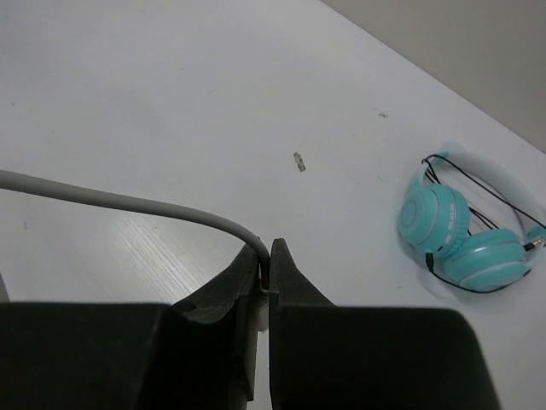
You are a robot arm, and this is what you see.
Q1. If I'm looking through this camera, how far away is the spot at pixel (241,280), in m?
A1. About 0.093 m

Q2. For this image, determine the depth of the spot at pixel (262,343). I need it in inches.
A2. About 1.8 in

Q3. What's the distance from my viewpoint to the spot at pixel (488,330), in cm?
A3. About 38.5 cm

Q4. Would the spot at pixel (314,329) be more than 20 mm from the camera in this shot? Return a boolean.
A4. True

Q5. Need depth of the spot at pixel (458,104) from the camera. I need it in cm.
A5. About 55.2 cm

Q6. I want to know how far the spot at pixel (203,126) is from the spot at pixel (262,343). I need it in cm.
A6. About 45.2 cm

